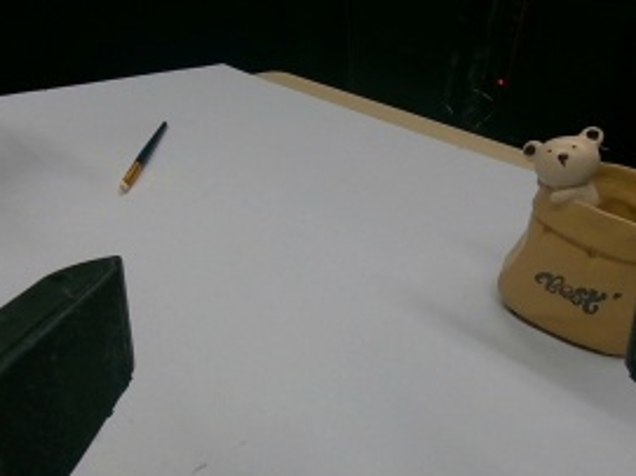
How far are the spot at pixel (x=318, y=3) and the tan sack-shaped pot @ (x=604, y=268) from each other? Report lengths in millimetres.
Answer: 1376 mm
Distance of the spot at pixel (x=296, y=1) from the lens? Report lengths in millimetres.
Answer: 1339 mm
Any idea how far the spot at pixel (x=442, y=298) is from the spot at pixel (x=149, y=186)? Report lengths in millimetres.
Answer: 241 mm
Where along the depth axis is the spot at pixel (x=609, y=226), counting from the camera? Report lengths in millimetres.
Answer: 223 mm
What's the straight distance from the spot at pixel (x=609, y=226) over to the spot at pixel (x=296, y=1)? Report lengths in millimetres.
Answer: 1287 mm
